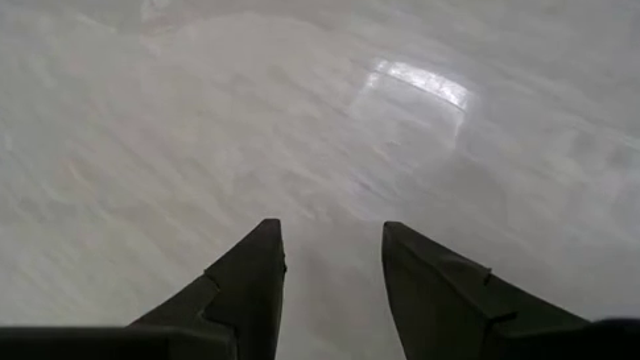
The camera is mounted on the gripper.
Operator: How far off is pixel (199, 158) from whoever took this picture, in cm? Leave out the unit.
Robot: 15.0
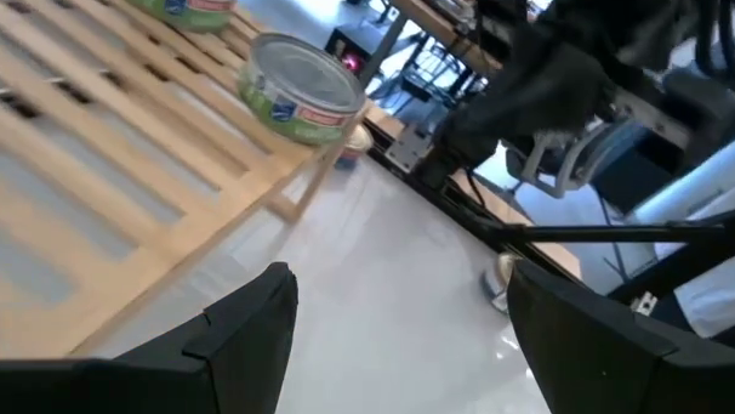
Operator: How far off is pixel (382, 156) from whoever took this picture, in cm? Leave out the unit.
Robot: 63.2
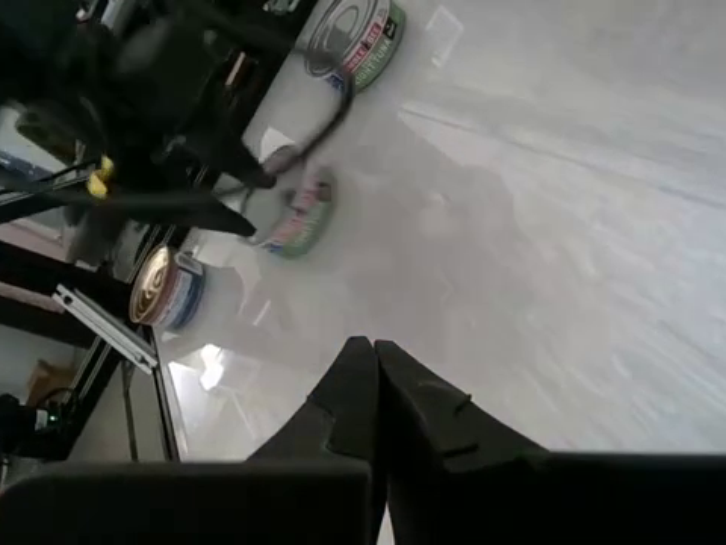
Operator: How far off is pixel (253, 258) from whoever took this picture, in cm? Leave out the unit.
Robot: 43.7
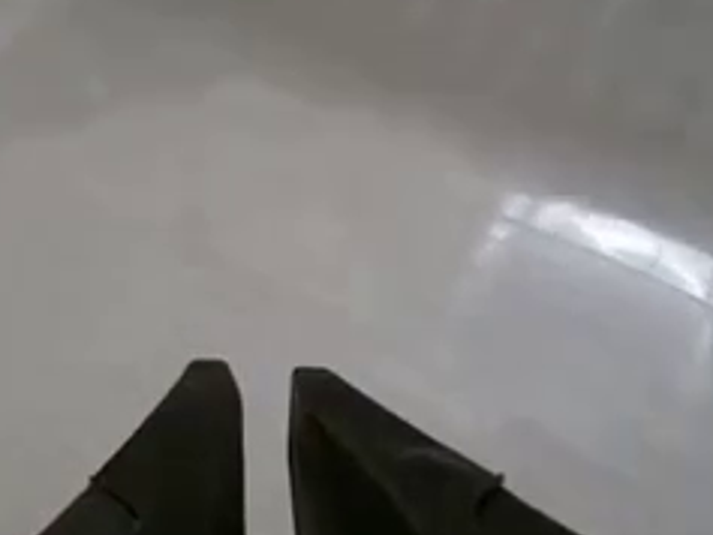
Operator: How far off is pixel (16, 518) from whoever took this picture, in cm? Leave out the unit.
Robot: 27.4
